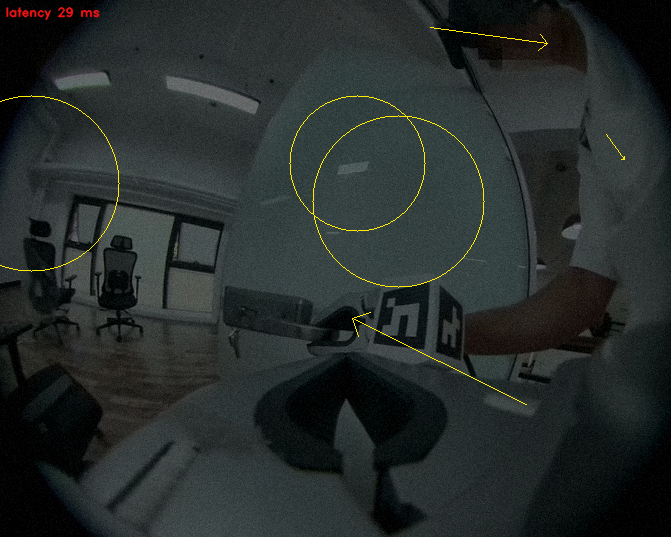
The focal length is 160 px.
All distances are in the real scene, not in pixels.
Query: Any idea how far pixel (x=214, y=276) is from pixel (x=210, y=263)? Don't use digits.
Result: twenty-eight centimetres
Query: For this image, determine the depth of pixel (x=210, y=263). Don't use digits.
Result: two hundred twenty-seven centimetres
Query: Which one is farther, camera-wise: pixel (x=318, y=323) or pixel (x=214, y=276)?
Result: pixel (x=214, y=276)
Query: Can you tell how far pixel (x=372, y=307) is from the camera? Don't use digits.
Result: nineteen centimetres
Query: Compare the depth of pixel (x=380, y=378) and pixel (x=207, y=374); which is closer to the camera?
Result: pixel (x=380, y=378)
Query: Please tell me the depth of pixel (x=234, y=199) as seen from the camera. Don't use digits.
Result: two hundred ten centimetres
